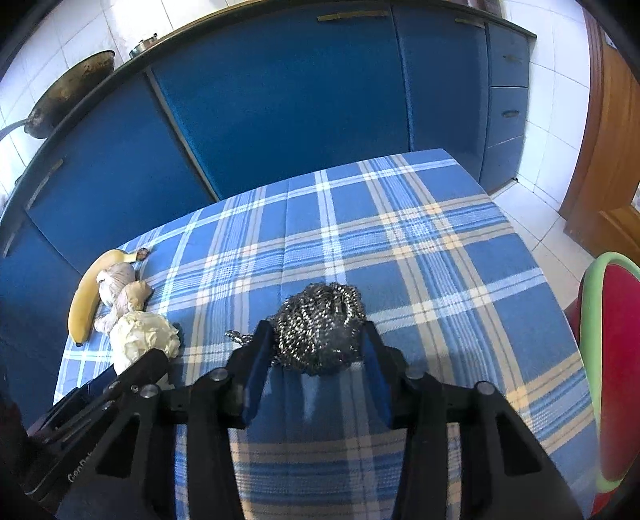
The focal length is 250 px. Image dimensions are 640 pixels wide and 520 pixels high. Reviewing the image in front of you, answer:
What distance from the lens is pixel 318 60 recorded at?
0.322 m

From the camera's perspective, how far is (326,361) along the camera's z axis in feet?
0.371

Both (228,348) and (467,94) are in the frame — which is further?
(467,94)

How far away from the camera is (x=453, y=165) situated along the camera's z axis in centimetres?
21.4

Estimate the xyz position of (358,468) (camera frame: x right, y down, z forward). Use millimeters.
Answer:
(19, 99, 88)

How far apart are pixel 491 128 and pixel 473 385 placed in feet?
2.952

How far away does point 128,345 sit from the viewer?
0.119m

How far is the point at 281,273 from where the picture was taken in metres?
0.175

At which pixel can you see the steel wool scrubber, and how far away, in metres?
(320, 327), 0.116 metres

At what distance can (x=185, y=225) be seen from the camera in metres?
0.261

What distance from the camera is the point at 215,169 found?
0.393m

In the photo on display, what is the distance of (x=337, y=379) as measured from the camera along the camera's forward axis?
0.121 metres

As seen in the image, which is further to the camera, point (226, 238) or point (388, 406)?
point (226, 238)

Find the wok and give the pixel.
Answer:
(67, 100)

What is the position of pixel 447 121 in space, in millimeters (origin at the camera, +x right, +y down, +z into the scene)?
(354, -392, 521)

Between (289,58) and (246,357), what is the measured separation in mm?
441

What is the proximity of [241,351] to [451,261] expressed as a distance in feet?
0.450

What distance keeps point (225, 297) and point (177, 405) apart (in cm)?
11.5

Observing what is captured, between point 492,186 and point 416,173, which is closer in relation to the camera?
point 416,173
